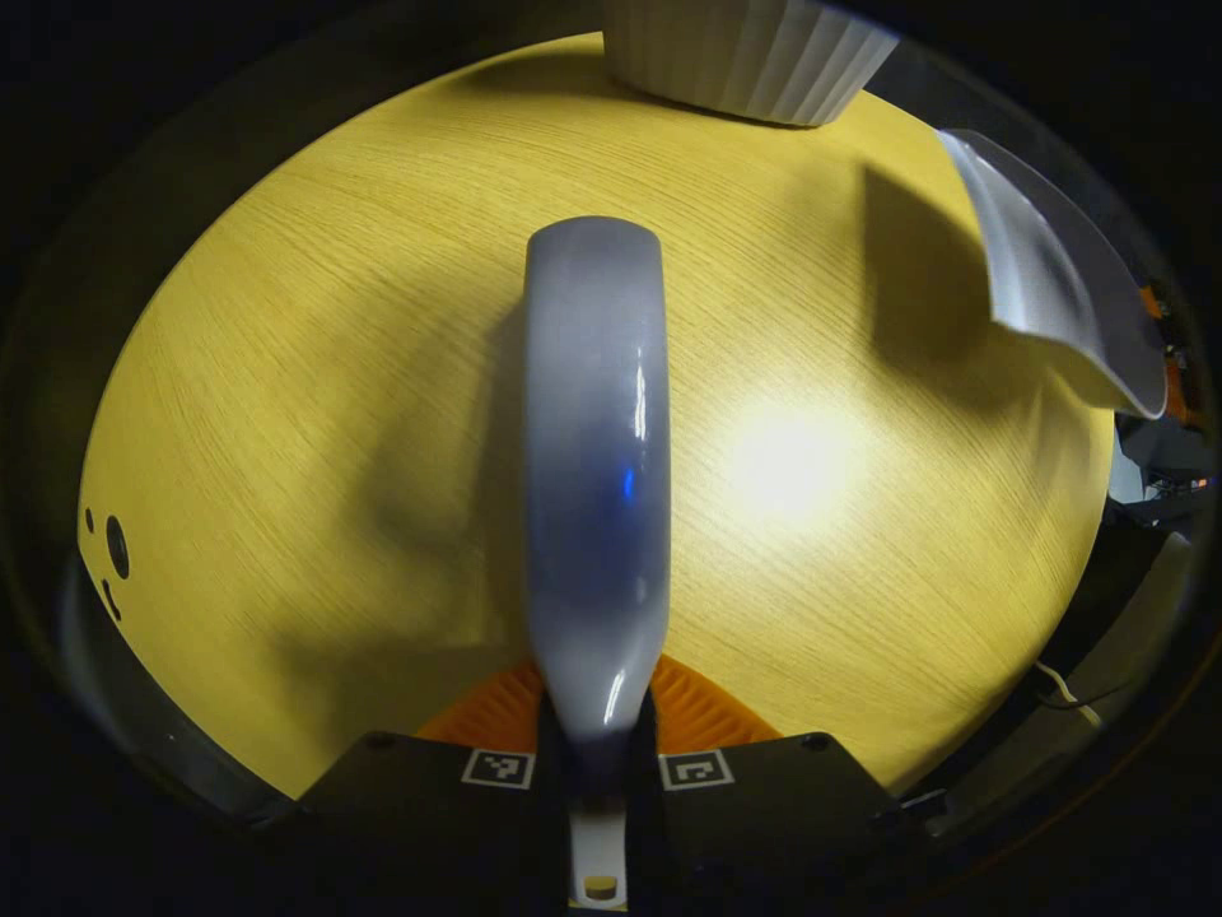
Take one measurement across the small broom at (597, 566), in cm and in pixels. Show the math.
Physical size ≈ 3.3 cm
Endpoints: (526, 566), (668, 566)
Size in pixels = 668 − 526 = 142 px
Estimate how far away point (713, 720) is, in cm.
8.0
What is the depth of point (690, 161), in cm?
12.2
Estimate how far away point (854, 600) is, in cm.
11.5
